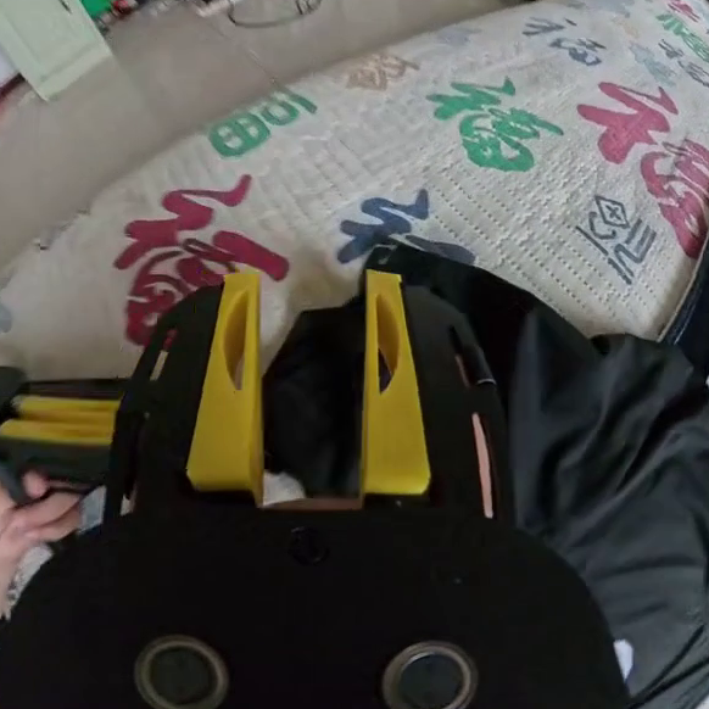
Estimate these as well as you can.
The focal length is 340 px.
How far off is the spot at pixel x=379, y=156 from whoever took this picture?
21.8cm.
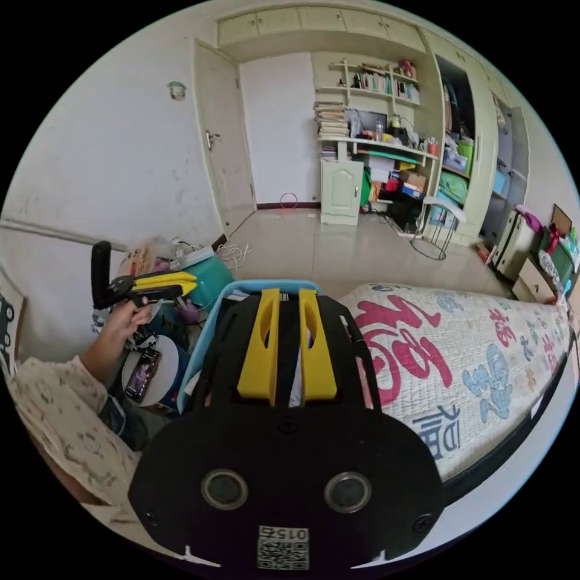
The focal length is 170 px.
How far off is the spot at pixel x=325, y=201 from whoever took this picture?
187.4cm.
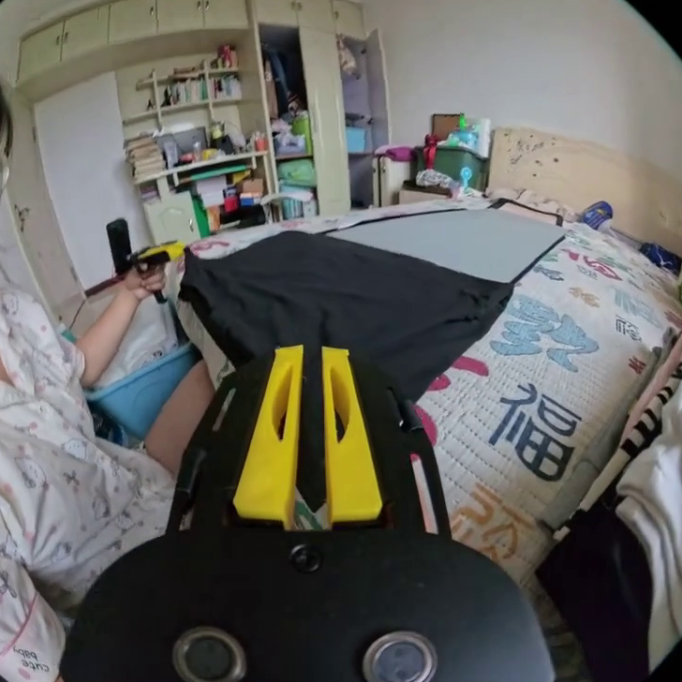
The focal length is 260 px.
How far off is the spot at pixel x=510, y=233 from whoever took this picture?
80.1cm.
